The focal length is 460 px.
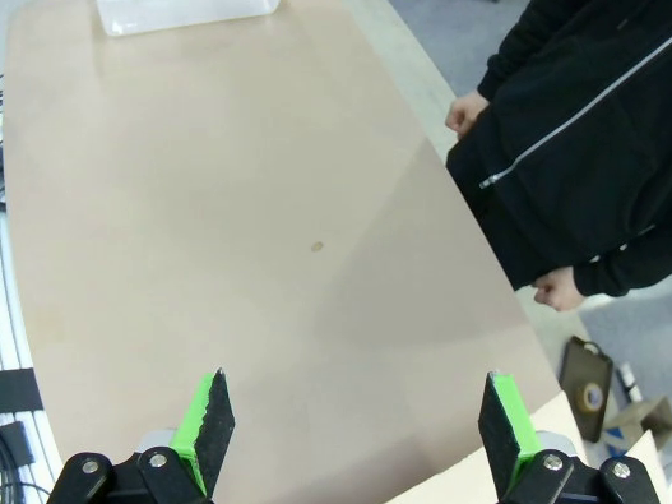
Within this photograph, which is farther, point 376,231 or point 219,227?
point 376,231

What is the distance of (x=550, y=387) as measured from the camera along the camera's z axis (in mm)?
565

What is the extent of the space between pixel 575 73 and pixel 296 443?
0.59m

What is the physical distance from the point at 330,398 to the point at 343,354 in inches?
2.10

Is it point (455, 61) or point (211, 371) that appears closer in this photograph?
point (211, 371)

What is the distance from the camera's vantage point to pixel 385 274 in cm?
56.8

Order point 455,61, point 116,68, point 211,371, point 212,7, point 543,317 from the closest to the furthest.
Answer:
1. point 211,371
2. point 116,68
3. point 212,7
4. point 543,317
5. point 455,61

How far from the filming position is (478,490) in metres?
0.37

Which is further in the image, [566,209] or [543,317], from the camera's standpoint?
[543,317]

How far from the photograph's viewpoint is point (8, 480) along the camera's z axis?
0.44m

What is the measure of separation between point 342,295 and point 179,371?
8.10 inches

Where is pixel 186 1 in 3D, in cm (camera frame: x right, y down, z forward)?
(-22.2, -37.3, 59.5)

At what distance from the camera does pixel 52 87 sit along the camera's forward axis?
0.55m

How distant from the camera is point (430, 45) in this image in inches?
87.20

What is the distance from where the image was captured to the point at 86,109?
550 mm

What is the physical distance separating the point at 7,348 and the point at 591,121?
2.853ft

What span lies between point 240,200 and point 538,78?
465 mm

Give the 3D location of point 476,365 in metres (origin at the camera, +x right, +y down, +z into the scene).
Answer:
(0.176, 0.142, 0.549)

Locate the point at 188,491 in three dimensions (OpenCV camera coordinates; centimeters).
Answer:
(-3.0, 4.9, 8.3)

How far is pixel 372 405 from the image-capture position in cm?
49.6

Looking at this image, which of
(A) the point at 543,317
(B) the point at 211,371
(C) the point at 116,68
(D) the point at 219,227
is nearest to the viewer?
(B) the point at 211,371

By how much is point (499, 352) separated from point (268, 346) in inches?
11.66

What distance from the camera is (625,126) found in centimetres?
50.5
